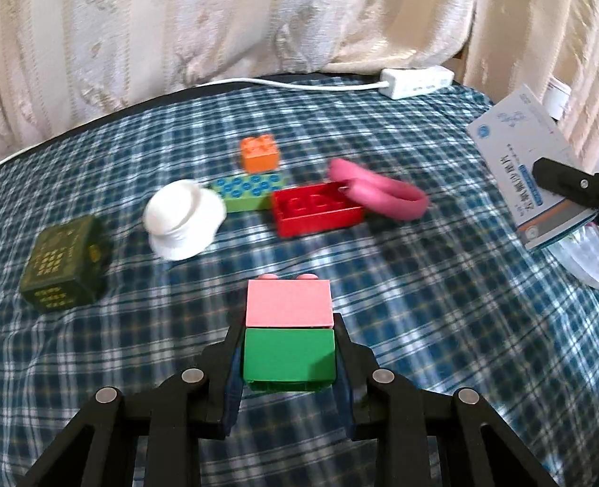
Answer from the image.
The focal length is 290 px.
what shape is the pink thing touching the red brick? It's a rounded loop, like a ring.
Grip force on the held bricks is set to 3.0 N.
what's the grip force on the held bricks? 3.0 N
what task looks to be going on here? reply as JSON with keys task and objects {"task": "stacking or handling toy bricks", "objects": ["pink brick", "green brick"]}
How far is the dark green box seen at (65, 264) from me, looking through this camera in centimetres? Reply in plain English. Roughly 15.2 cm.
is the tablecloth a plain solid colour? No, it has a plaid pattern.
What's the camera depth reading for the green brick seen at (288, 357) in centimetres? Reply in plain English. 9.6 cm or so.
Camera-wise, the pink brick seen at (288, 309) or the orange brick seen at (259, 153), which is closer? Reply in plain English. Going with the pink brick.
